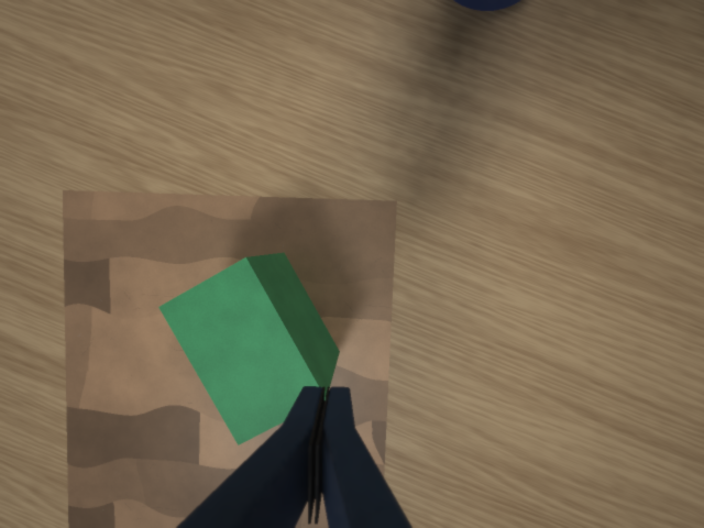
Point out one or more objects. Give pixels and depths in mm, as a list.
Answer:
- block [253, 341]: 196 mm

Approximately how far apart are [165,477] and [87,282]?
0.596ft

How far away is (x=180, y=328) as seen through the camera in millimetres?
198

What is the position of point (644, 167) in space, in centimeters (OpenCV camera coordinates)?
(22.2, -7.3, 26.1)

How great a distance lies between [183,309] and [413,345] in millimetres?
173

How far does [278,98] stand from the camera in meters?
0.273

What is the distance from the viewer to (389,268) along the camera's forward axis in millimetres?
276

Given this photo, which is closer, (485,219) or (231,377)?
(231,377)

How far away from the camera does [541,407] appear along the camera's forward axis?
27.7 centimetres

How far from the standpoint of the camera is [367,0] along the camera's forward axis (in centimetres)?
26.4

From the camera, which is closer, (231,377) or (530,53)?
(231,377)

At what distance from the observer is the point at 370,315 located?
27.9 centimetres

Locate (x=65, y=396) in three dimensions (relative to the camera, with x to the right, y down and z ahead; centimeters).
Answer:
(-25.0, 11.6, 29.9)

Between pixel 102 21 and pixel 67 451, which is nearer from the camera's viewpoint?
pixel 102 21

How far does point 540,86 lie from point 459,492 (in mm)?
331

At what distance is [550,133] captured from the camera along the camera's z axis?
26.3cm

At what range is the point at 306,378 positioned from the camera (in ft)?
0.643

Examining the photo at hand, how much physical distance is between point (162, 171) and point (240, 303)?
16.0 cm
